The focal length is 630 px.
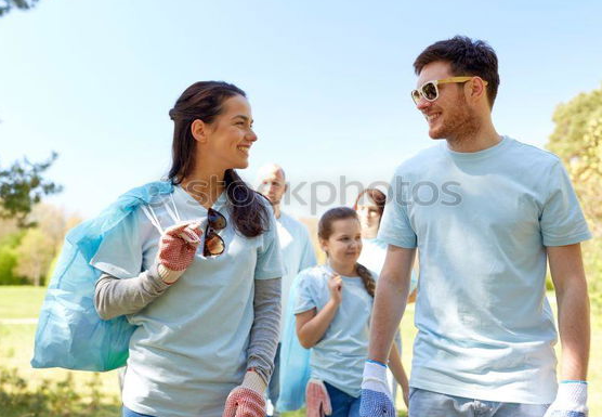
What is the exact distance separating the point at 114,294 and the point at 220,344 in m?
0.40

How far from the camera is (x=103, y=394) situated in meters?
7.93

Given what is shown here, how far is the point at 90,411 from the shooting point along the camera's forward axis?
24.8ft

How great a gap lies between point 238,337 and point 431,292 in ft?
2.36

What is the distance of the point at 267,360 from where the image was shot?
7.30ft

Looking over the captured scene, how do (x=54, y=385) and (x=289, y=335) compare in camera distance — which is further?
(x=54, y=385)

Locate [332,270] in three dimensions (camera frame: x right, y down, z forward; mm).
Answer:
(208, 402, 4108)

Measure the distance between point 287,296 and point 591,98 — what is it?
28121mm

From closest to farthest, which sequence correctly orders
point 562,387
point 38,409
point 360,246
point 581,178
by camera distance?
1. point 562,387
2. point 360,246
3. point 38,409
4. point 581,178

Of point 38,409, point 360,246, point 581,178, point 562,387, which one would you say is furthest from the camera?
point 581,178

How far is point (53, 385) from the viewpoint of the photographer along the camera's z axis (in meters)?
8.60

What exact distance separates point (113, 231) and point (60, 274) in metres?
0.31

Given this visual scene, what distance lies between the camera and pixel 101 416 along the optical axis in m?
7.38

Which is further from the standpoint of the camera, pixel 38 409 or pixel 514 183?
pixel 38 409

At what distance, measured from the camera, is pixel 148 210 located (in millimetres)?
2285

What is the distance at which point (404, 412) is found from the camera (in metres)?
8.03

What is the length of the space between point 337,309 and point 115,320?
1.81 metres

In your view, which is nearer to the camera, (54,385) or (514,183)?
(514,183)

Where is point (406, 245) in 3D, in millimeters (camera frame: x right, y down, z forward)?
(413, 144, 2467)

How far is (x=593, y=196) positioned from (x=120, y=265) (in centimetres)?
1073

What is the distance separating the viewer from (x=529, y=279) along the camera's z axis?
220 cm

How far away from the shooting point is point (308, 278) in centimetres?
408

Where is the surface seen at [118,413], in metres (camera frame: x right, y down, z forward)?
(-2.21, 2.48, 7.68)
